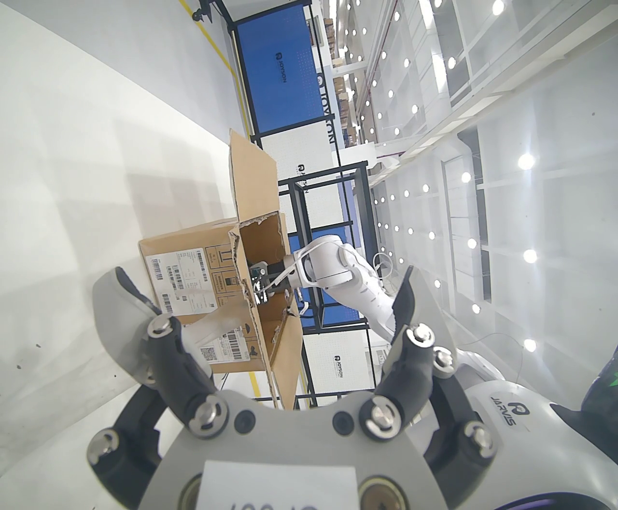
The distance between the lens and the surface at column 379, row 16 is 3.66 metres.
The nearer to the camera, of the surface at column 528, row 214 and the surface at column 240, row 166, is the surface at column 240, row 166.
Between the surface at column 412, row 90 and the surface at column 97, row 80, the one more in the foreground is the surface at column 97, row 80.
Relative to the camera, the surface at column 526, row 130 sits at a depth of 3.01 metres.
Along the camera's viewing axis, the surface at column 292, row 146 is 3.13 metres out.
